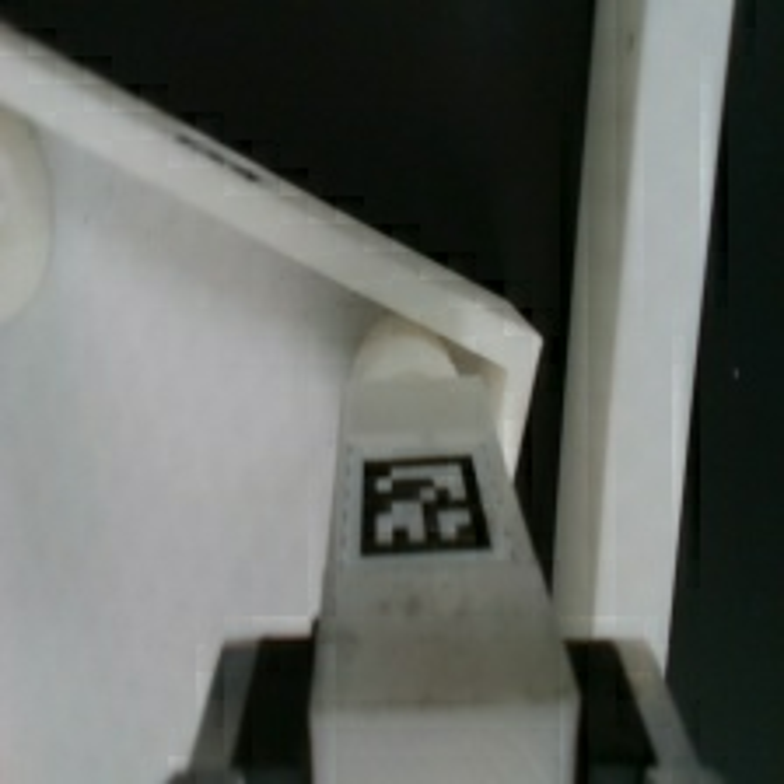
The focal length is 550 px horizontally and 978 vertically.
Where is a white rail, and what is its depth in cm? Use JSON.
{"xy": [631, 246], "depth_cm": 12.8}
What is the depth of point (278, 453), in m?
0.16
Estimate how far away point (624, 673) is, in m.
0.08
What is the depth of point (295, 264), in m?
0.15
